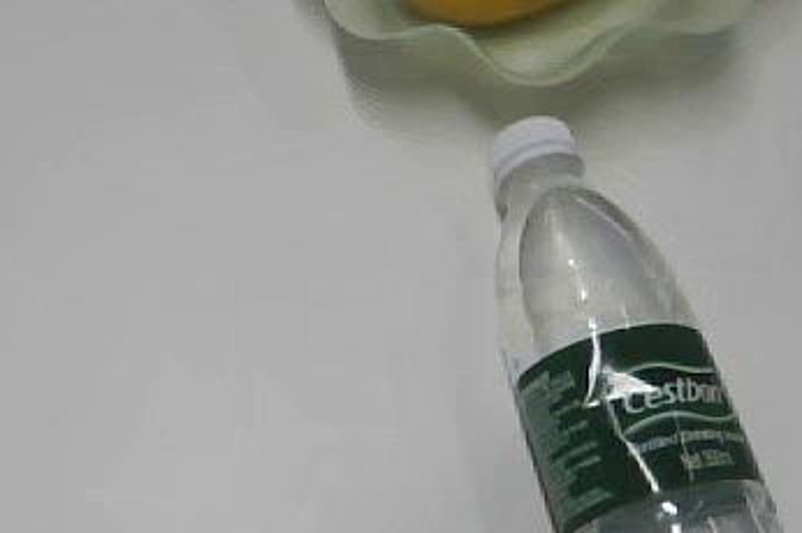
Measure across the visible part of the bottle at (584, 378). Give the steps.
Physical span ≈ 6.0 cm
Opposite edges: (517, 405), (698, 333)
Span in the image = √((698 − 517)² + (405 − 333)²) = 195 px
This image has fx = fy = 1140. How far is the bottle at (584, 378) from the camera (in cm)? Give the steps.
Distance from the camera = focal length × physical span / span in the image = 1140 × 6.0 / 195 = 35.1 cm
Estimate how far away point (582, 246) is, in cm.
37.0
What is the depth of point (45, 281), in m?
0.42
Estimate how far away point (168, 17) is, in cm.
48.6
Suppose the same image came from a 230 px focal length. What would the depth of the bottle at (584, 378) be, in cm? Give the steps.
Distance from the camera = focal length × physical span / span in the image = 230 × 6.0 / 195 = 7.1 cm
